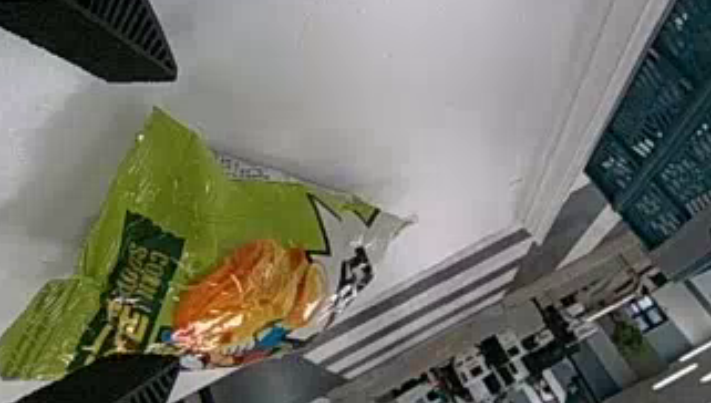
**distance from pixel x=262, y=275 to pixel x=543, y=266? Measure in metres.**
About 5.953 metres, straight-line.

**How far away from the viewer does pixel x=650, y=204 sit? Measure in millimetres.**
The depth is 458 millimetres.

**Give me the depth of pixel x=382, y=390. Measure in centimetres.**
727.7 centimetres from the camera.

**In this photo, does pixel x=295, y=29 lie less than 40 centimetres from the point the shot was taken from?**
Yes.

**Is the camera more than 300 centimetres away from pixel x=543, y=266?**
Yes.

